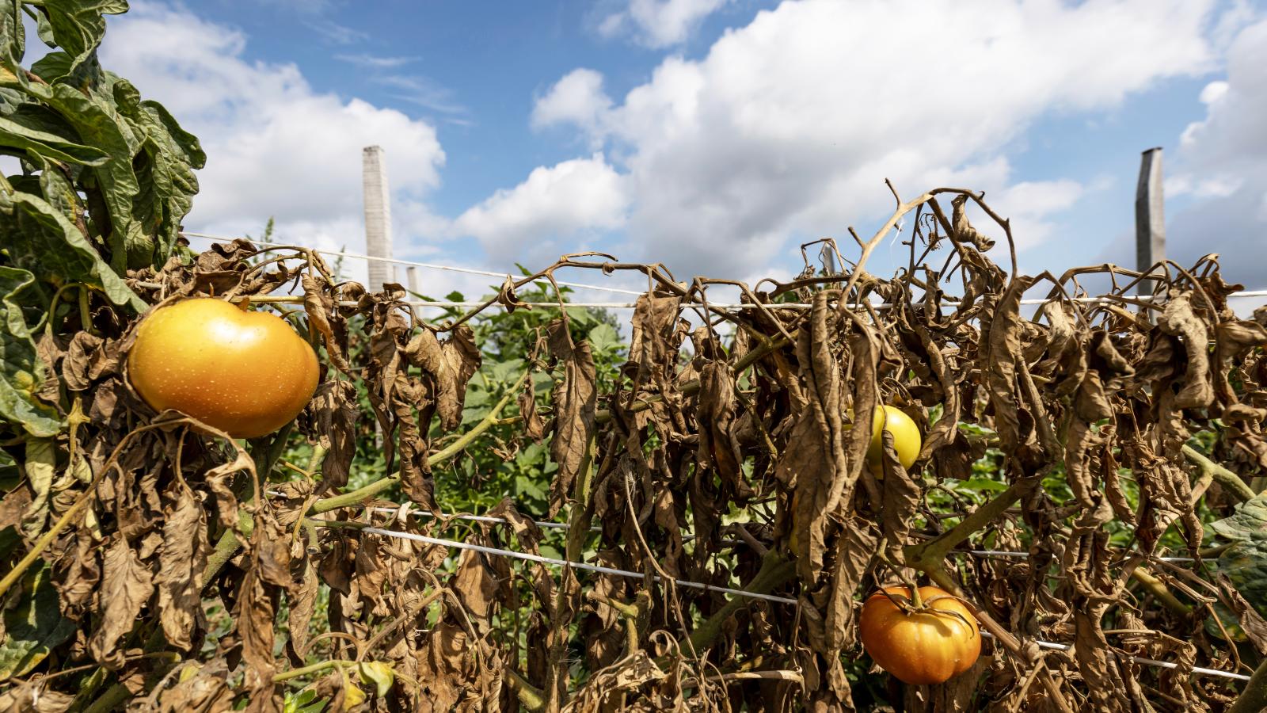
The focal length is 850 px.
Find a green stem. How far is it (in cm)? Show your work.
Pixel: (432, 458)
Opposite edges: (310, 514), (529, 372)
Size in pixels = sqrt((529 - 310)^2 + (514 - 372)^2) = 261 px
Real size: about 16.0 cm
Distance = focal length * real size / size in pixels = 850 * 16.0 / 261 = 52.1 cm
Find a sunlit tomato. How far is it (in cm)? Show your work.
Pixel: (222, 366)
Opposite edges: (133, 345), (316, 386)
Size in pixels = sqrt((316 - 133)^2 + (386 - 345)^2) = 188 px
Real size: about 9.3 cm
Distance = focal length * real size / size in pixels = 850 * 9.3 / 188 = 42.0 cm
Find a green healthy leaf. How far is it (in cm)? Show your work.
Pixel: (108, 174)
Opposite edges: (67, 85), (146, 265)
Size in pixels = sqrt((146 - 67)^2 + (265 - 85)^2) = 197 px
Real size: about 10.4 cm
Distance = focal length * real size / size in pixels = 850 * 10.4 / 197 = 44.9 cm
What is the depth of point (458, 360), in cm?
48.6
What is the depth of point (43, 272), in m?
0.44
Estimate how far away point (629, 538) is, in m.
0.52
